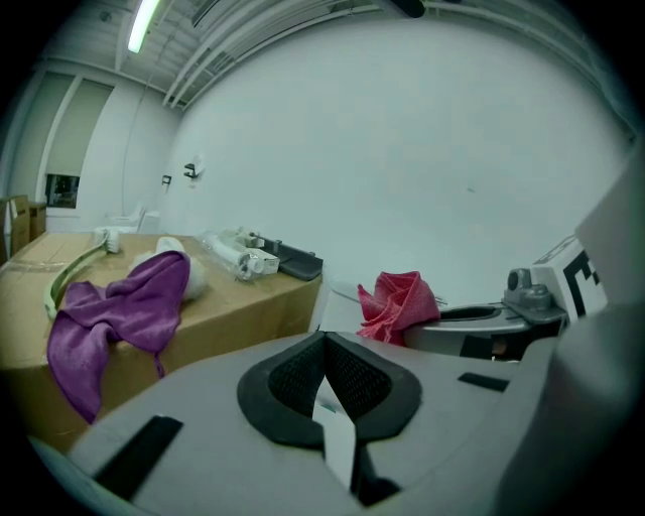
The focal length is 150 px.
**How far away does the surface at [370, 143] sit from the point where this was shot in cm? Just the number.**
44.3

**Which is at a greater distance from the camera, the surface at [300, 253] or the surface at [404, 201]?**
surface at [300, 253]

**What's the distance to the surface at [231, 276] from the camera position in cm? Just the number.**
34.8

**Pick the farther one: the surface at [255, 157] or the surface at [221, 341].**
surface at [255, 157]

**Give me the direct distance from the surface at [404, 201] to the surface at [370, 143]. (in cm) Just the number.**
24.1

**What distance separates the surface at [367, 145] from the camera in cm? Just the number.**
44.7

